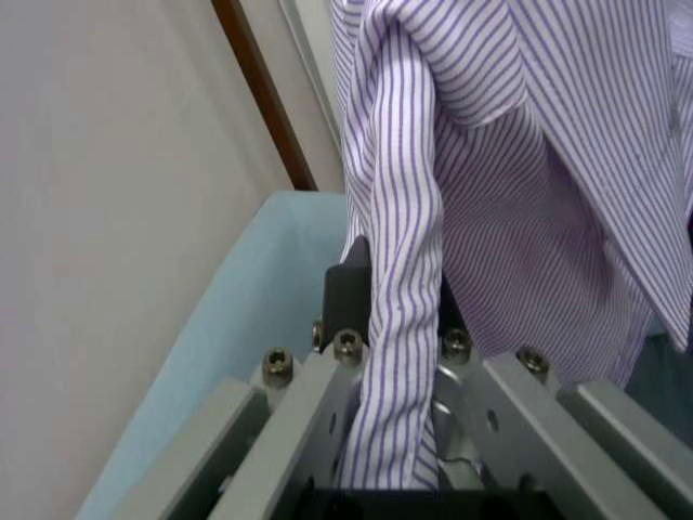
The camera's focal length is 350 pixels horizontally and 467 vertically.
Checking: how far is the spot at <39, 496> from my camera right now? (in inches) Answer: 16.2
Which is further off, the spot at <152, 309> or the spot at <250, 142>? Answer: spot at <250, 142>
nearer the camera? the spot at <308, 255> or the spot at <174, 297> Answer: spot at <174, 297>
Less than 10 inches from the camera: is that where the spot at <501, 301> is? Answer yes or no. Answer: Yes.
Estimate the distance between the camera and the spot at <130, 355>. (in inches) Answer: 20.7
